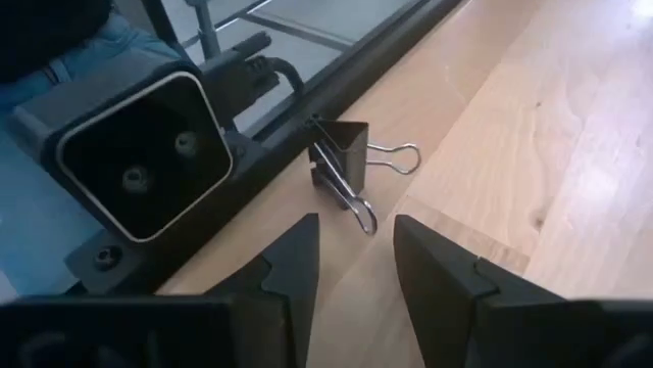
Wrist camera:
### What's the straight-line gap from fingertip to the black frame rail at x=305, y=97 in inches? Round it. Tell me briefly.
Distance from the claw tips to the black frame rail at x=305, y=97 is estimated at 3in.

